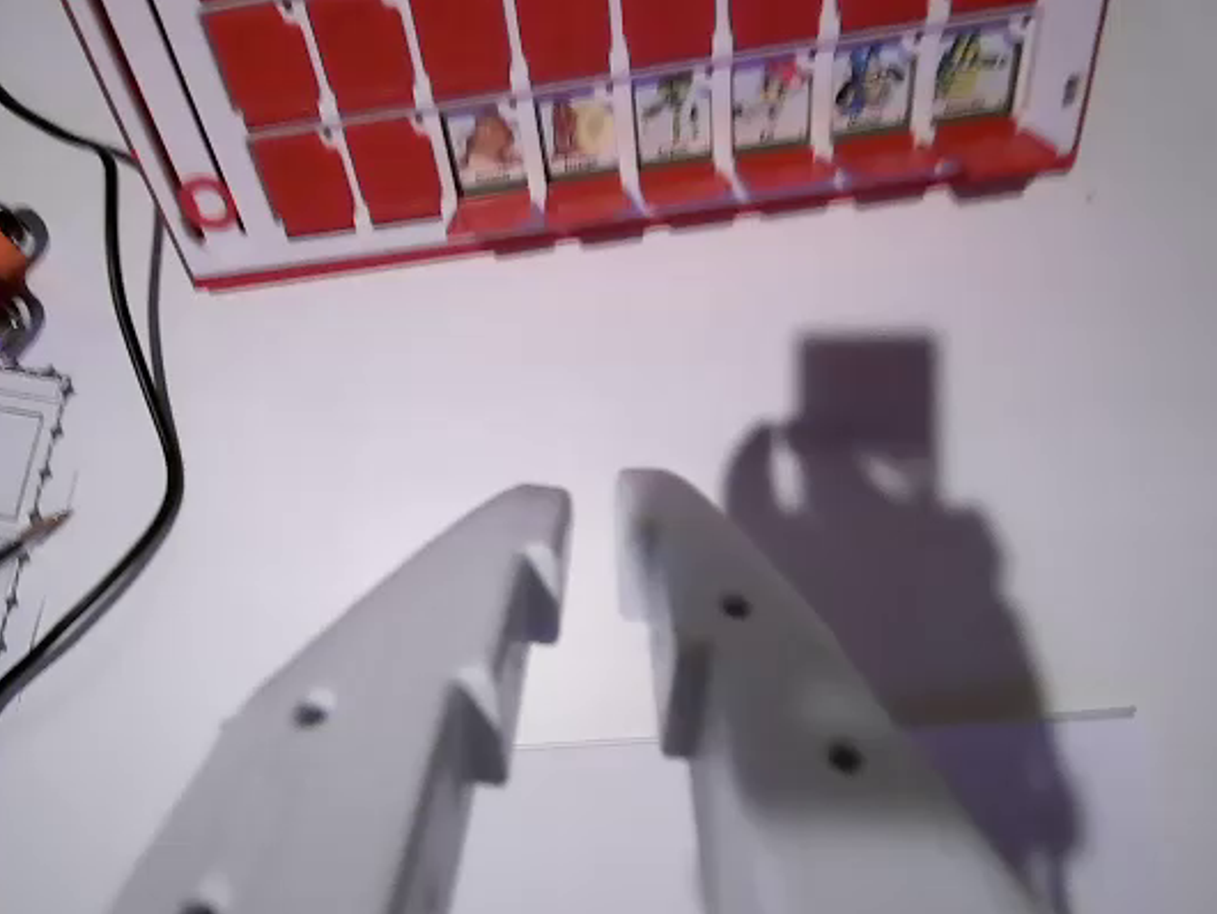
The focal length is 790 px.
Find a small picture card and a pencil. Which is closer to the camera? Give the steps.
Small picture card: at (871, 72), depth ~ 25.2 cm
Pencil: at (40, 529), depth ~ 30.0 cm
Comparison: 25.2 < 30.0
Closer: small picture card
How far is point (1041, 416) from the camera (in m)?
0.262
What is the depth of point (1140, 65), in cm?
27.6
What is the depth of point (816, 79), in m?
0.254
